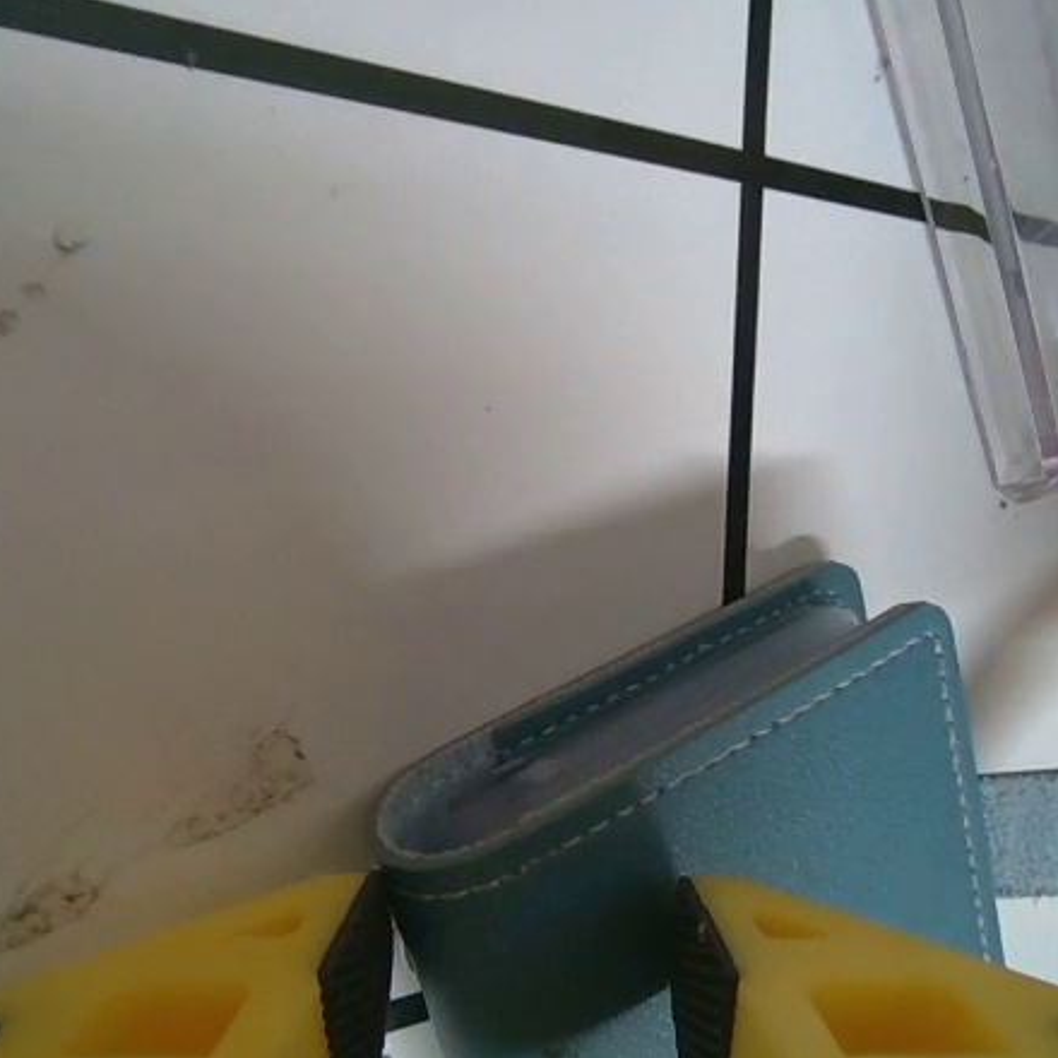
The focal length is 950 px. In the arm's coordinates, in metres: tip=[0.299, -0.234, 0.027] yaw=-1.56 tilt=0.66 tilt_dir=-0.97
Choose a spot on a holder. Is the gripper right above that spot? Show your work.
Holder: pixel (787, 761)
Where the gripper would land: (531, 919)
Error right in the image: about 0.026 m
Error up in the image: about 0.014 m
Image right, in the arm's axes = (cos(yaw), sin(yaw)) = (cos(-1.56), sin(-1.56)) = (0.011, -1.000)
Image up, in the arm's axes = (-sin(yaw), cos(yaw)) = (1.000, 0.011)
Move = error right * image right + error up * image up = 0.026 * (0.011, -1.000) + 0.014 * (1.000, 0.011) = (0.014, -0.026) m
Goal = tip + move = (0.299, -0.234) + (0.014, -0.026) = (0.313, -0.260) m
Length of the move = sqrt(0.014^2 + (-0.026)^2) = 0.030 m
Lined up (within 0.02 m)? 0.030 >= 0.02, so no
